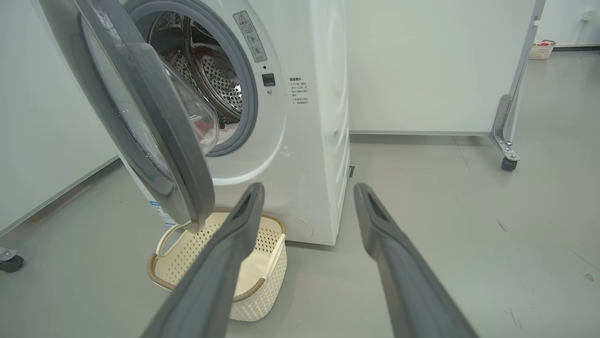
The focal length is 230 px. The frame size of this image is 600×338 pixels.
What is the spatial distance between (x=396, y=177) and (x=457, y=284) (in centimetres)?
44.2

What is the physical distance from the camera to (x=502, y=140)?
2.843 feet

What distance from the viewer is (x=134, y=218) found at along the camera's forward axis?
2.951ft

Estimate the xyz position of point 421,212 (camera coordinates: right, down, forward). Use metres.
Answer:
(0.372, 0.079, 0.703)

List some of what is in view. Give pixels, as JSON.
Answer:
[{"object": "steel drum", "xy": [215, 80]}]

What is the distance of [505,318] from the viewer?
1.444ft

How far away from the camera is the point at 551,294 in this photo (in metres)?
0.458

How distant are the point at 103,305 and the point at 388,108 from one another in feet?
3.738

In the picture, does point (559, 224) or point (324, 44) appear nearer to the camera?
point (324, 44)

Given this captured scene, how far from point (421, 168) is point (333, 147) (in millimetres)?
546

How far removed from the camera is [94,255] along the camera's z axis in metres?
0.757

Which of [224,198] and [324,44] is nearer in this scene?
[324,44]

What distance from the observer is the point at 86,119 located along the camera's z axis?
39.95 inches

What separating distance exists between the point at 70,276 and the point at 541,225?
54.84 inches

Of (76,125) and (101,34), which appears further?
(76,125)

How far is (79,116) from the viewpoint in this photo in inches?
39.10

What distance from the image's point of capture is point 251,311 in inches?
18.62

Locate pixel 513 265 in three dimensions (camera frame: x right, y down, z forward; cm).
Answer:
(50.1, 18.4, 52.5)
